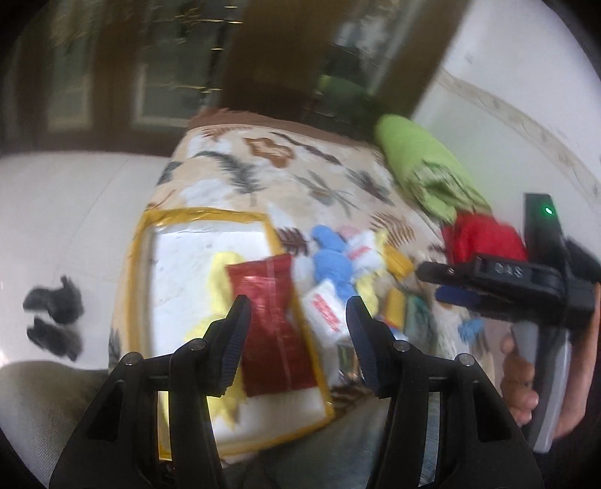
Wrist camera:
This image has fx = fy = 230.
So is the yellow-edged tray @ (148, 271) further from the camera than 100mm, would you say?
Yes

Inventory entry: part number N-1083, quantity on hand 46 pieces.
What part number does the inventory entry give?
N-1083

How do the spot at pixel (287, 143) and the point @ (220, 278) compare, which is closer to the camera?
The point @ (220, 278)

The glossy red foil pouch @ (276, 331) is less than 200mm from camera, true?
No

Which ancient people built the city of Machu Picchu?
Machu Picchu was built by the Inca.

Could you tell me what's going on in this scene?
A white tray with a yellow edge holds a shiny red pouch and something soft and yellow, and it rests on a leaf-patterned cover. Beside it is a pile of colourful items, with a rolled green cloth and a red bundle further back. Black gripper fingers reach in from the bottom, and a hand holds another black device on the right.

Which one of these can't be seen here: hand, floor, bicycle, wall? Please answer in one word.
Bicycle

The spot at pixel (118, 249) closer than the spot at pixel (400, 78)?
Yes

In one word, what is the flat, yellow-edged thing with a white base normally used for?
Carrying

